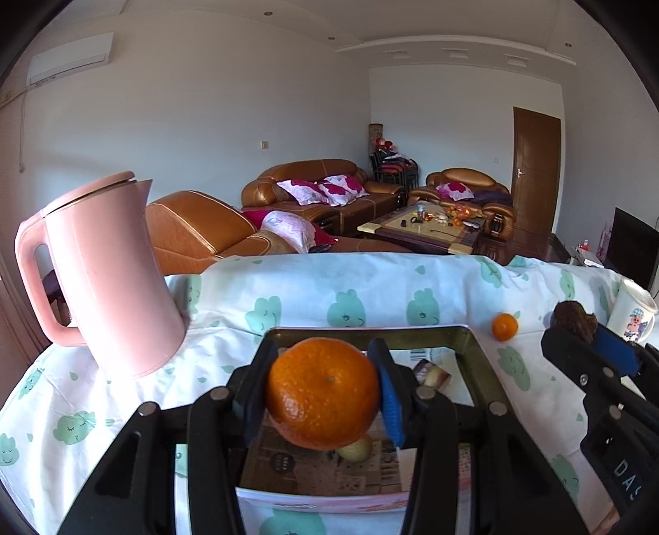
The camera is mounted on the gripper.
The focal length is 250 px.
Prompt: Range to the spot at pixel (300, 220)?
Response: 1366 mm.

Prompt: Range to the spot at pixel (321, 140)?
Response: 3126 mm.

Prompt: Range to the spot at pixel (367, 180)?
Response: 3666 mm.

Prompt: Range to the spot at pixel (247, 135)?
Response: 2256 mm.

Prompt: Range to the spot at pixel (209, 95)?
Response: 1753 mm.

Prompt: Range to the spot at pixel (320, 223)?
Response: 2072 mm.

